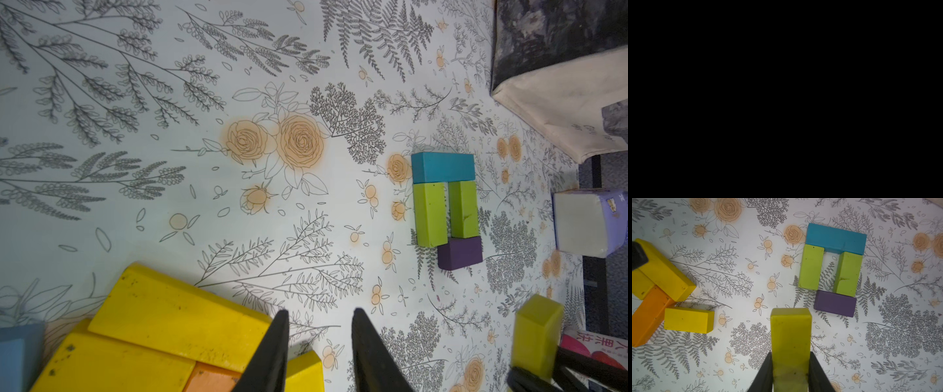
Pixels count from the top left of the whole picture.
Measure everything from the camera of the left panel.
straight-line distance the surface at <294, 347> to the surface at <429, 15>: 34.8 centimetres
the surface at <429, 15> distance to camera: 25.5 centimetres
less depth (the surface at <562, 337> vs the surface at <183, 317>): the surface at <183, 317>
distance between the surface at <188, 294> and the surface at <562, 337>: 58.6 centimetres
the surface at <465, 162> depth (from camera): 25.0 centimetres
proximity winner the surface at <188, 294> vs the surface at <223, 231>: the surface at <188, 294>
